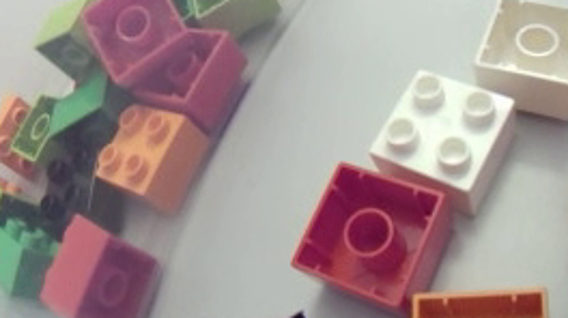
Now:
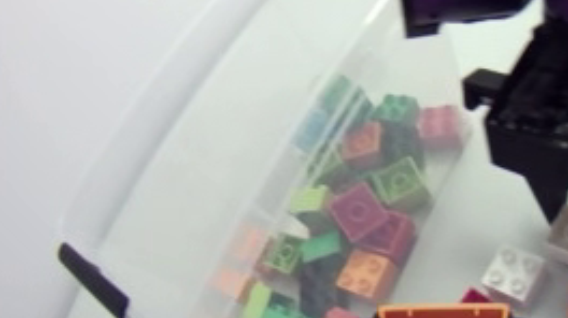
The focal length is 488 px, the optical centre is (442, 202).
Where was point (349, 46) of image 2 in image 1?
out of view
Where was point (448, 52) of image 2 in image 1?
out of view
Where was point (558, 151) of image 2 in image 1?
moved
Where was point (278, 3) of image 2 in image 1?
out of view
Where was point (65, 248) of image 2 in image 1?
out of view
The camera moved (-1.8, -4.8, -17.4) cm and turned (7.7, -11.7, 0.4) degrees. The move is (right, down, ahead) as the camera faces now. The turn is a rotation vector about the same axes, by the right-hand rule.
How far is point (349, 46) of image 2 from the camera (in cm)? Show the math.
In image 1: out of view, so can't triangulate
Estimated depth ≈ 22.4 cm
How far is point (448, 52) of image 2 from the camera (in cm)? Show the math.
In image 1: out of view, so can't triangulate
Estimated depth ≈ 33.4 cm
